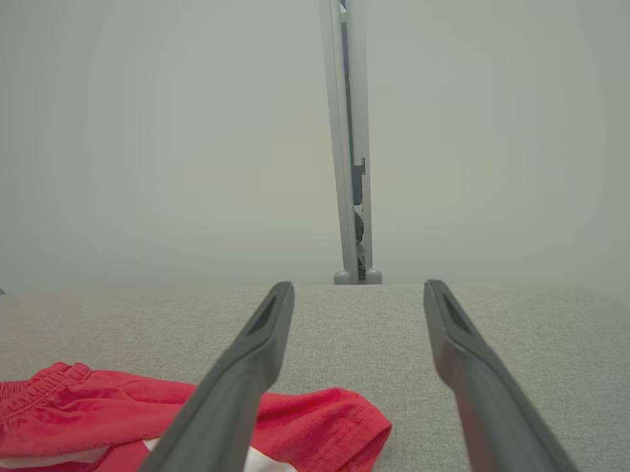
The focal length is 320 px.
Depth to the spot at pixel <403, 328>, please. 35.6 cm
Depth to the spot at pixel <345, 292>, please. 46.2 cm
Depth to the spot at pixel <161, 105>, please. 70.4 cm
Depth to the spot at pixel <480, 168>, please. 63.9 cm
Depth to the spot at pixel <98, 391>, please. 27.7 cm
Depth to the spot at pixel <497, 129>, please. 60.8 cm
